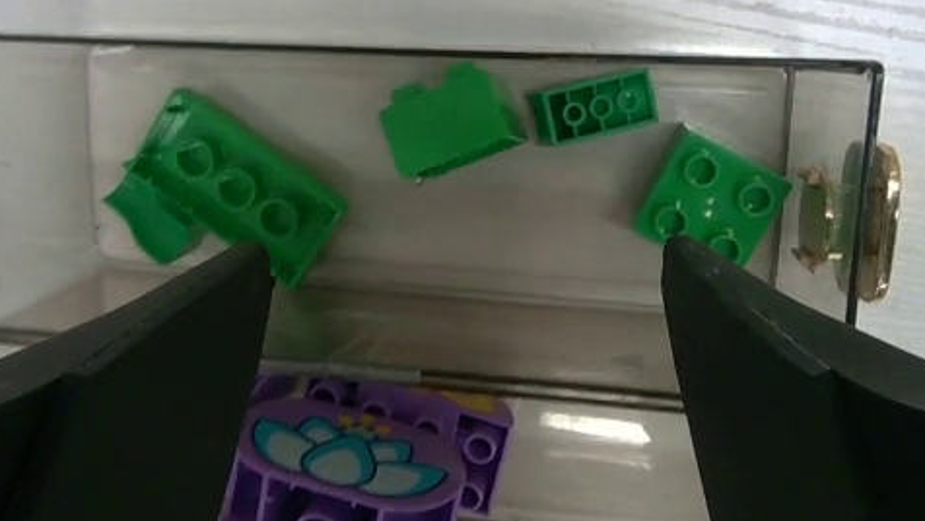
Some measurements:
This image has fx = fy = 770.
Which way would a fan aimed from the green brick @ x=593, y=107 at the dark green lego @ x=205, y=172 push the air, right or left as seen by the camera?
left
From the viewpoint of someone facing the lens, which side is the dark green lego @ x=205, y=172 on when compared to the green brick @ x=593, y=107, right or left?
right
